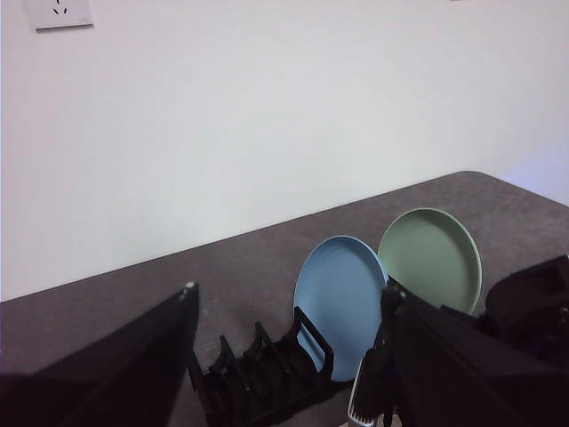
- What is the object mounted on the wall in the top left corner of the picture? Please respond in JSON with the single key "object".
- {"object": "electrical wall socket"}
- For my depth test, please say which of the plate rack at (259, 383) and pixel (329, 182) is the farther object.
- Pixel (329, 182) is the farther one.
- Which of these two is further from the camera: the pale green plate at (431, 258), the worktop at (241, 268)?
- I think the worktop.
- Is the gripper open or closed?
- It is open.
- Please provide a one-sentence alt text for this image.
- A robot gripper is positioned over a dark table holding a black rack and two coloured plates, with a white wall behind.
